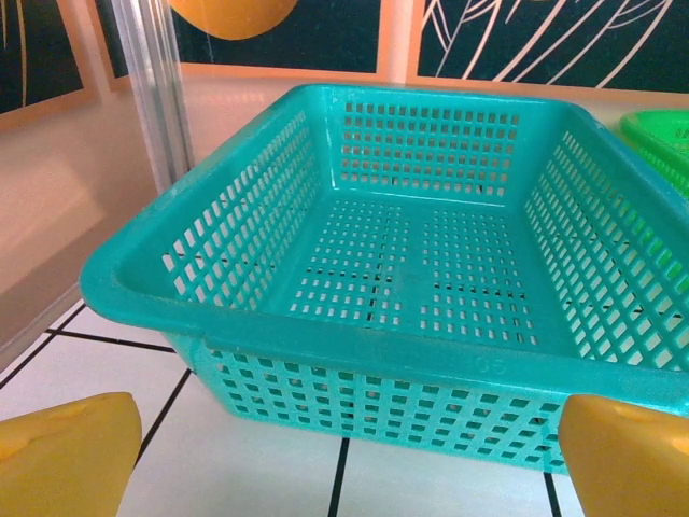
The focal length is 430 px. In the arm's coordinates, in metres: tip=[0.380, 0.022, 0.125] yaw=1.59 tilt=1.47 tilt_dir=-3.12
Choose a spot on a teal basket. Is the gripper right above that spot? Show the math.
Teal basket: pixel (393, 266)
Going straight down, the gripper lands: below the image
Gap right in the image ~ 0.040 m
Gap up in the image ~ 0.223 m
Image right, in the arm's axes = (cos(yaw), sin(yaw)) = (cos(1.59), sin(1.59)) = (-0.019, 1.000)
Image up, in the arm's axes = (-sin(yaw), cos(yaw)) = (-1.000, -0.019)
Move = gap right * image right + gap up * image up = 0.040 * (-0.019, 1.000) + 0.223 * (-1.000, -0.019) = (-0.224, 0.036) m
Target = tip + move = (0.380, 0.022) + (-0.224, 0.036) = (0.156, 0.058) m
Length of the move = sqrt((-0.224)**2 + 0.036**2) = 0.227 m
Lined up (within 0.02 m)? 0.227 >= 0.02, so no
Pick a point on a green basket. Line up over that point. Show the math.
Green basket: pixel (654, 137)
Going straight down, the gripper lands: below the image
Gap right in the image ~ 0.239 m
Gap up in the image ~ 0.269 m
Image right, in the arm's axes = (cos(yaw), sin(yaw)) = (cos(1.59), sin(1.59)) = (-0.019, 1.000)
Image up, in the arm's axes = (-sin(yaw), cos(yaw)) = (-1.000, -0.019)
Move = gap right * image right + gap up * image up = 0.239 * (-0.019, 1.000) + 0.269 * (-1.000, -0.019) = (-0.274, 0.234) m
Target = tip + move = (0.380, 0.022) + (-0.274, 0.234) = (0.106, 0.256) m
Length of the move = sqrt((-0.274)**2 + 0.234**2) = 0.360 m
Lined up to begin with (within 0.02 m)? 0.360 >= 0.02, so no
